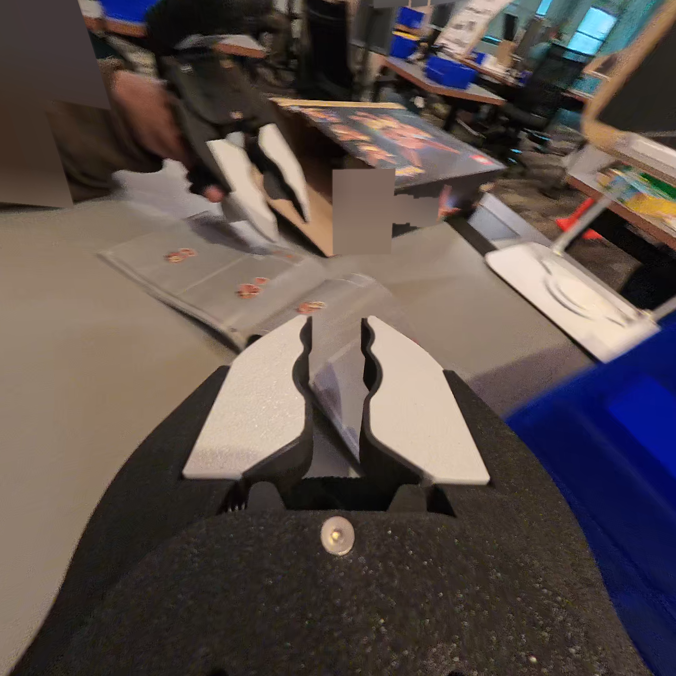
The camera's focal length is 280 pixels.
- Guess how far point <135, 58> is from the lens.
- 1386 millimetres, roughly.
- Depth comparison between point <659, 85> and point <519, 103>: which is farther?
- That would be point <519, 103>.
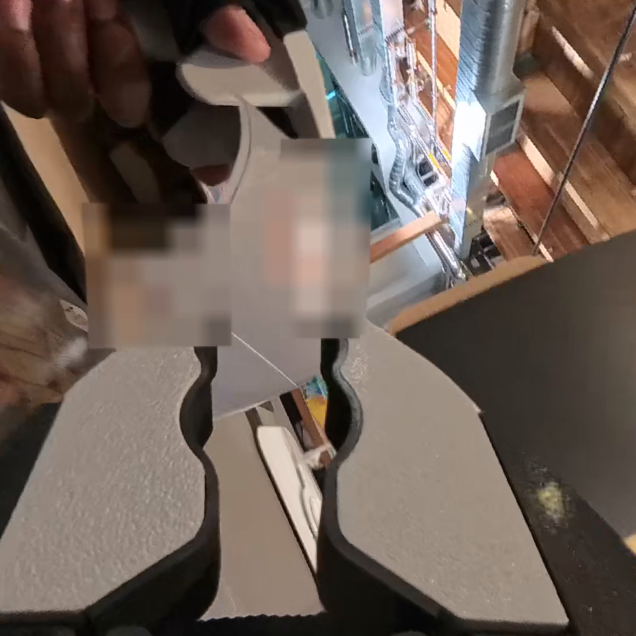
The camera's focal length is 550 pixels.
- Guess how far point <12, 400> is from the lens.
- 164 millimetres, roughly.
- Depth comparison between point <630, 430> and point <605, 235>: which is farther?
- That would be point <605, 235>.
